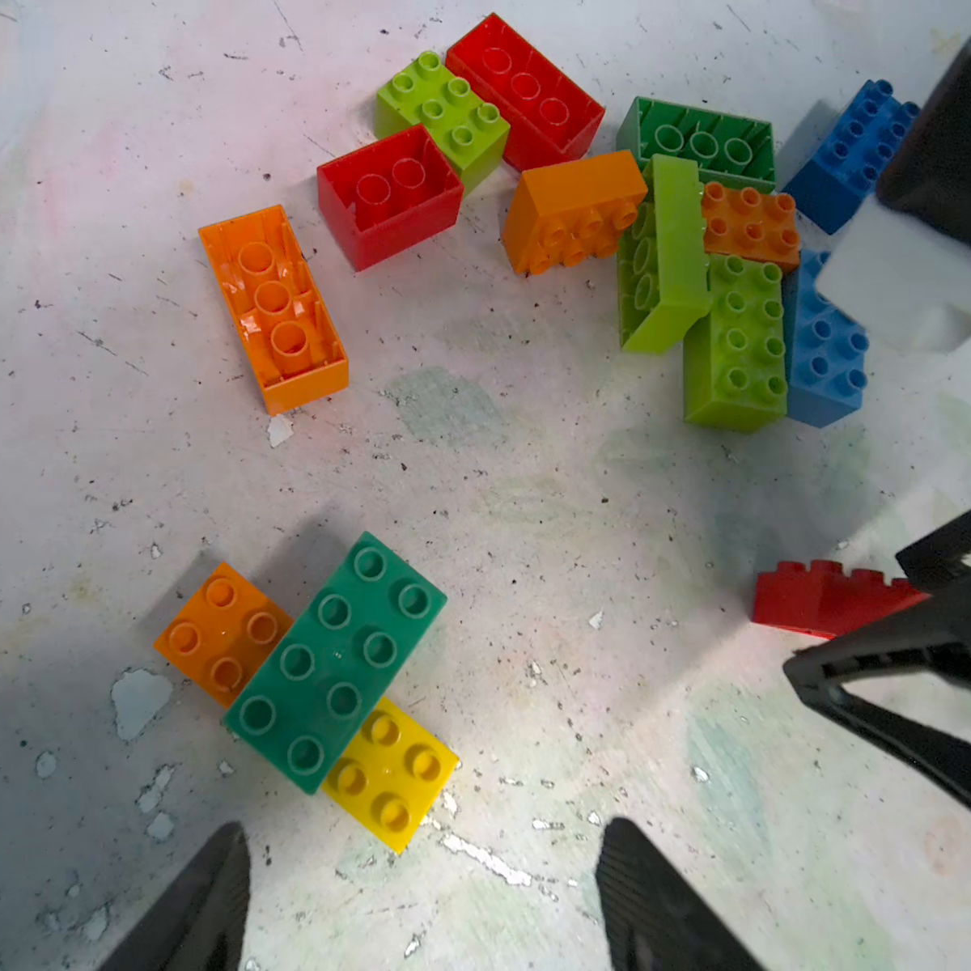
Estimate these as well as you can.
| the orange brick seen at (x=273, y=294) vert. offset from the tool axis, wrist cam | Up 6.7 centimetres |
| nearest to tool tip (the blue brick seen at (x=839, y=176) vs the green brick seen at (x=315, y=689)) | The green brick |
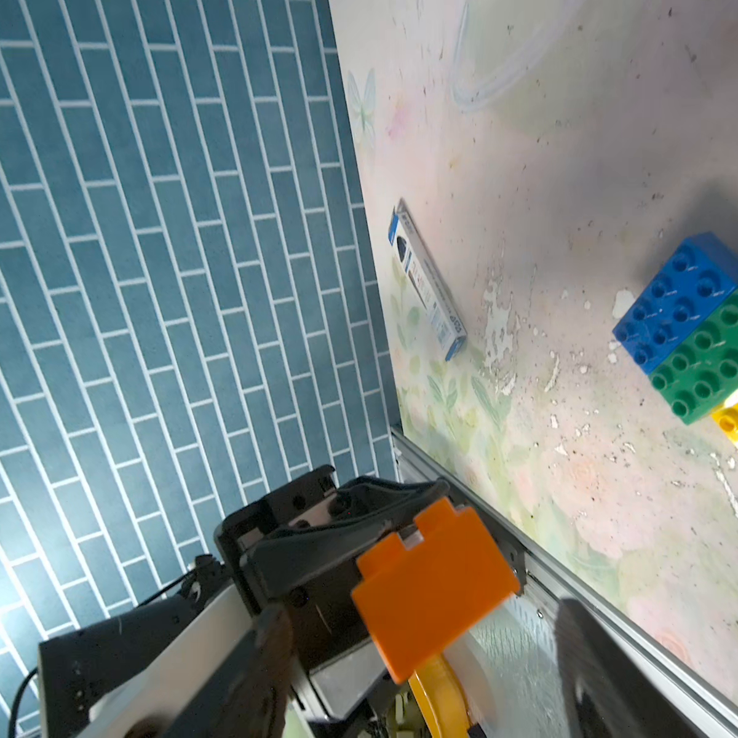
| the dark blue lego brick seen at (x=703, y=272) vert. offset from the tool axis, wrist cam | Up 4.3 centimetres |
